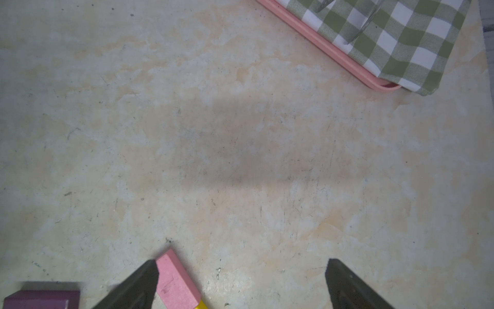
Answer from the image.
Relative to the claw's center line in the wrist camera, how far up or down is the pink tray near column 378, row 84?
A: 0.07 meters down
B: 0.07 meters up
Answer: B
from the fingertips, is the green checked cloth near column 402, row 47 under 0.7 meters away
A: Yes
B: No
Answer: A
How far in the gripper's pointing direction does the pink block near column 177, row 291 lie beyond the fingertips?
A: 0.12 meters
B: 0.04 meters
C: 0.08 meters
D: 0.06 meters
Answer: B
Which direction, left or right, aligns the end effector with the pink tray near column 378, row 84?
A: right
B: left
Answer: A
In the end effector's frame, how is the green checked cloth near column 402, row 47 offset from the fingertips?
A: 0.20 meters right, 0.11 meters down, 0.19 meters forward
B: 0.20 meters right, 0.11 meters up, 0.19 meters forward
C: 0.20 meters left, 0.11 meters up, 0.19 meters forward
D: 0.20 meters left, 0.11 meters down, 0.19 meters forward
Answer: B
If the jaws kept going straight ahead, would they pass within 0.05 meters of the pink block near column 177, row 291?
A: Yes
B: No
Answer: B
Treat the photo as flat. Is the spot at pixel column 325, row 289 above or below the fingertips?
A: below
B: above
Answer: A
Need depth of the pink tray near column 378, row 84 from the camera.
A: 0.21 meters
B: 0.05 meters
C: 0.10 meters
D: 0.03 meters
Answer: A
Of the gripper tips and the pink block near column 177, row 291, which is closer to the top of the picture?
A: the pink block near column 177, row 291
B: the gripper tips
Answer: B
